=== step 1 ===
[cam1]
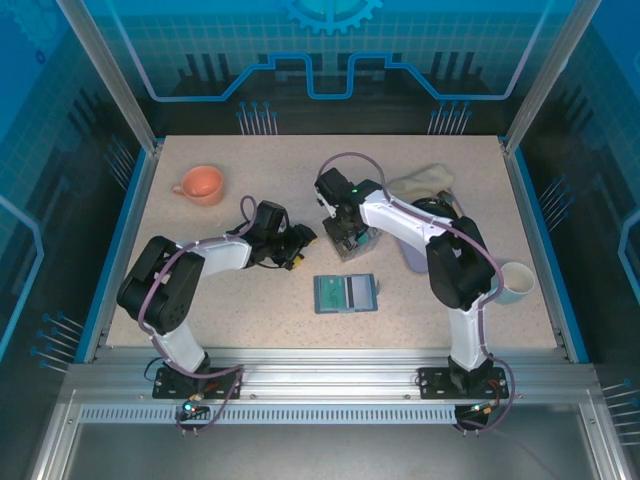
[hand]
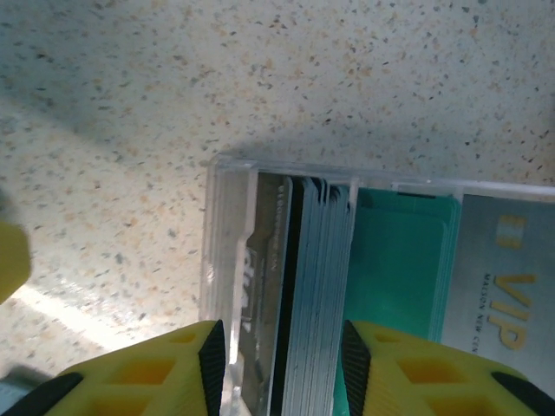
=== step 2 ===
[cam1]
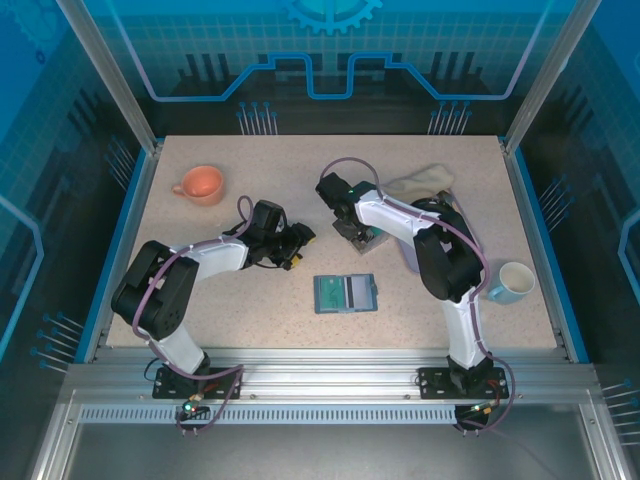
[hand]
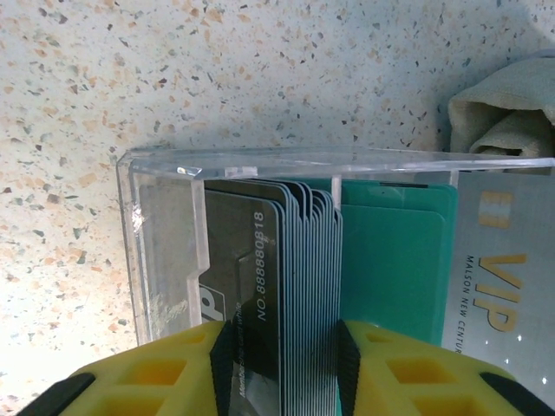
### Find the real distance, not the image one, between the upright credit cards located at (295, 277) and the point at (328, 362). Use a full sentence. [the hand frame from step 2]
The actual distance between the upright credit cards located at (295, 277) and the point at (328, 362) is close to 2.9 centimeters.

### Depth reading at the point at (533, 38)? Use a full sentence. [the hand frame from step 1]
Relative to the camera, the point at (533, 38) sits at a depth of 16.3 centimeters.

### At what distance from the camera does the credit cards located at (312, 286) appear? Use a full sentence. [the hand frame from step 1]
The credit cards located at (312, 286) lie at roughly 10.6 centimeters from the camera.

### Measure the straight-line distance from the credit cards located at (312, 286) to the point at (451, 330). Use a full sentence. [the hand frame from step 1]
Taking depth into account, the credit cards located at (312, 286) and the point at (451, 330) are 5.8 centimeters apart.

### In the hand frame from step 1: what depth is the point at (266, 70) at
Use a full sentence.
The image puts the point at (266, 70) at a depth of 15.2 centimeters.

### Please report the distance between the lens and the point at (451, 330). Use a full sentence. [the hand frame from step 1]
The image puts the point at (451, 330) at a depth of 12.3 centimeters.

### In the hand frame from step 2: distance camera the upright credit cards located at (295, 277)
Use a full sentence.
The z-distance from the camera to the upright credit cards located at (295, 277) is 8.1 centimeters.

